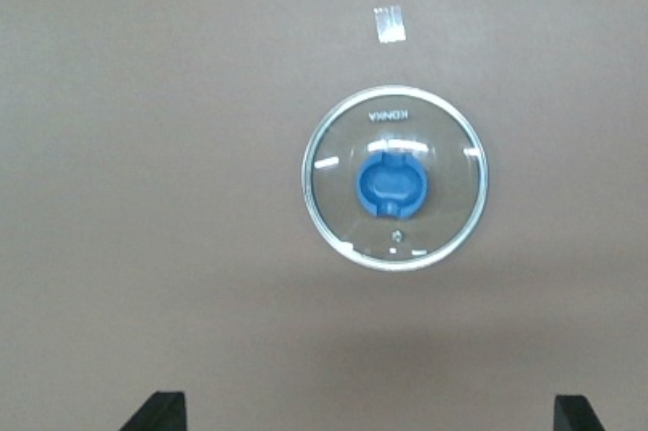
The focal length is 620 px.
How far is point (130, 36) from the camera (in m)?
0.579
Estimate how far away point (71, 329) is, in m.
0.606
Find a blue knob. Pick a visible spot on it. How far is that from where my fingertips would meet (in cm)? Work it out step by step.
Where the fingertips would meet: at (373, 406), depth ≈ 16.4 cm
Blue knob: at (392, 177), depth ≈ 54.4 cm
Forward = object depth - fingertip depth = 54.4 - 16.4 = 38.0 cm
Right of the fingertips ≈ -0.7 cm
Down from the fingertips ≈ -5.8 cm
Total distance = √(forward² + right² + down²) = √(38.0² + (-0.7)² + (-5.8)²) = 38.4 cm
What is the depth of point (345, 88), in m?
0.577
